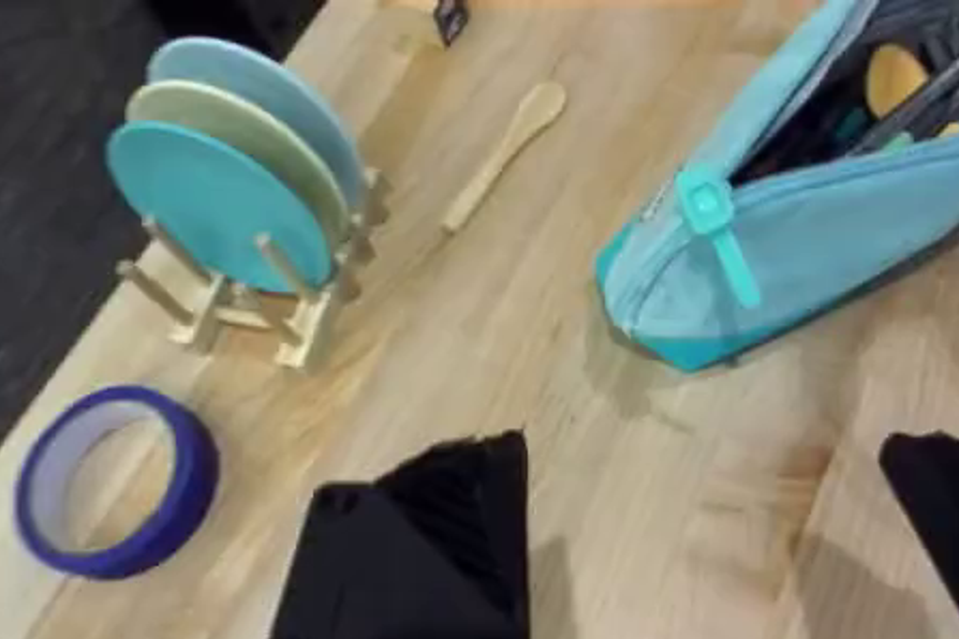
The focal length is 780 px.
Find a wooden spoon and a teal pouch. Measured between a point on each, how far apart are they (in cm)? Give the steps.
Wooden spoon: at (543, 103), depth ≈ 45.7 cm
Teal pouch: at (743, 254), depth ≈ 32.1 cm
Gap in the image plane ≈ 13.8 cm
Depth gap = 45.7 - 32.1 = 13.6 cm
Distance = √(gap in the image plane² + depth gap²) = √(13.8² + 13.6²) = 19.4 cm
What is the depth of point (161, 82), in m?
0.352
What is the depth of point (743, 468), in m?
0.358
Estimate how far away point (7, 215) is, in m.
1.746
